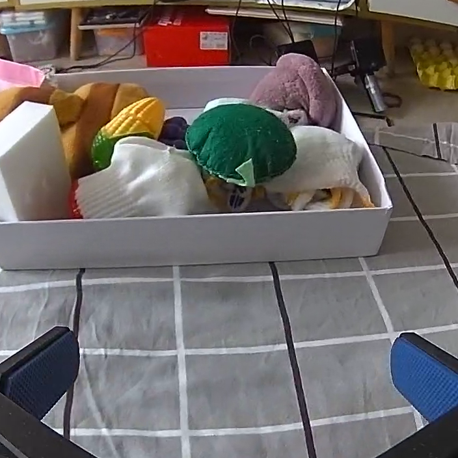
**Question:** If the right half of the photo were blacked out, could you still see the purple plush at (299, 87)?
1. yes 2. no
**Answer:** 2

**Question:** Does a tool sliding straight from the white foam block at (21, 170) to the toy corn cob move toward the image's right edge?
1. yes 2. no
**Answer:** 1

